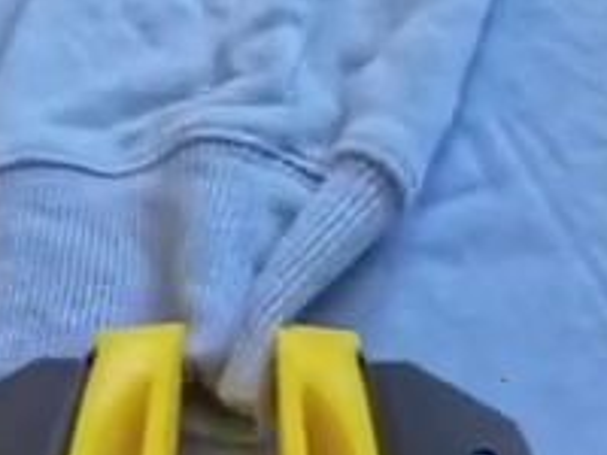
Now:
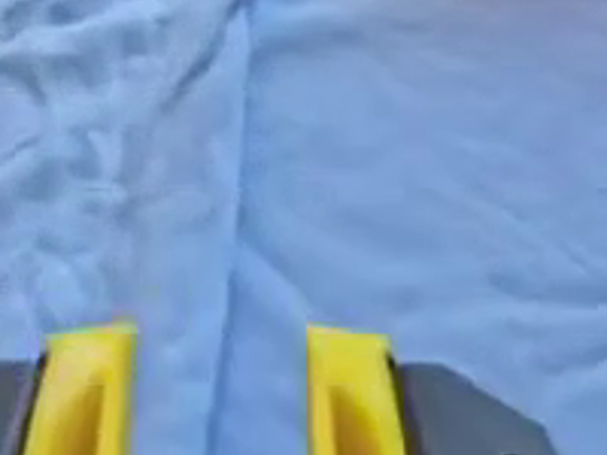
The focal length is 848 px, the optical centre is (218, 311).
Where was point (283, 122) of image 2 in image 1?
out of view
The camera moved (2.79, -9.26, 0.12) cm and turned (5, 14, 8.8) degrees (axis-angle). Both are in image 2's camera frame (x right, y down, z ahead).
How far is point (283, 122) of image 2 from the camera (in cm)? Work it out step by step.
Match in image 1: out of view, so can't triangulate
Depth ≈ 30.5 cm
